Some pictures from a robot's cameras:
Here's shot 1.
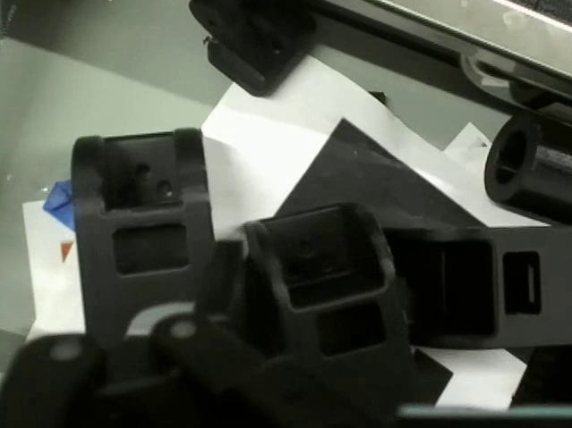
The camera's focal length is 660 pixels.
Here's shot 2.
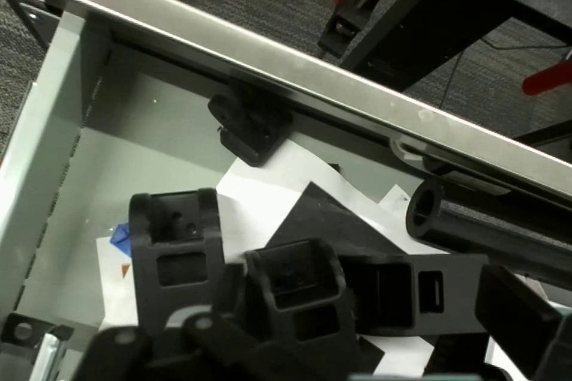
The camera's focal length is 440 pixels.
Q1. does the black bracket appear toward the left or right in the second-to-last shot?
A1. left

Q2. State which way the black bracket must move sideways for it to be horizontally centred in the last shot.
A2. right

